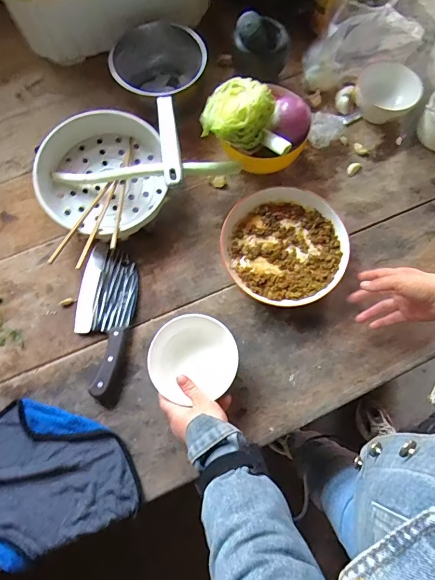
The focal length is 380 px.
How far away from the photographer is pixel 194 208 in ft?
2.249

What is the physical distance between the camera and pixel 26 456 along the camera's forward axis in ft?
1.874

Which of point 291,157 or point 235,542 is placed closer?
point 235,542

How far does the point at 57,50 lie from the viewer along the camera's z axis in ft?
2.382

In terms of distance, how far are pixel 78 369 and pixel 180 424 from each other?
0.205m

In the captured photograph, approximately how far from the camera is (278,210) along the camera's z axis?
26.04 inches

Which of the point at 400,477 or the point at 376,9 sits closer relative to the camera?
the point at 400,477

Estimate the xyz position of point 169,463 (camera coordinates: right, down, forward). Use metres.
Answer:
(-0.072, 0.259, 0.571)

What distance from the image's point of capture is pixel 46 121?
742 millimetres

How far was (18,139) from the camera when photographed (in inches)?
28.74

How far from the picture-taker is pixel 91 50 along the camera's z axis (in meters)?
0.742

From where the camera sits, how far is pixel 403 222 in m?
0.663

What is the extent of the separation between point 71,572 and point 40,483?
1049 millimetres

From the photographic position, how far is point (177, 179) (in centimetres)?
59.3

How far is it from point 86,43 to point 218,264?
1.650 ft

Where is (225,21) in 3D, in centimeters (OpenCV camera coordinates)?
(1.7, -58.1, 82.8)

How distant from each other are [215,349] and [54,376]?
26.4 cm

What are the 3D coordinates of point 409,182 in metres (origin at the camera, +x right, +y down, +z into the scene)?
(0.346, -0.195, 0.689)

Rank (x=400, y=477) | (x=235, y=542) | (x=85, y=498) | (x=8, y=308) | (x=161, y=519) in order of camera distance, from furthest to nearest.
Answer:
(x=161, y=519) → (x=8, y=308) → (x=85, y=498) → (x=235, y=542) → (x=400, y=477)

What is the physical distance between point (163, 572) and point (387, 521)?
1.497m

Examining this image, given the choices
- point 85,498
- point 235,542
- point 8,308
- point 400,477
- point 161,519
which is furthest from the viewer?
point 161,519

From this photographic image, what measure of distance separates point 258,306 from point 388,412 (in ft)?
2.618

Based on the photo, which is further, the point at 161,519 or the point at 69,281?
the point at 161,519
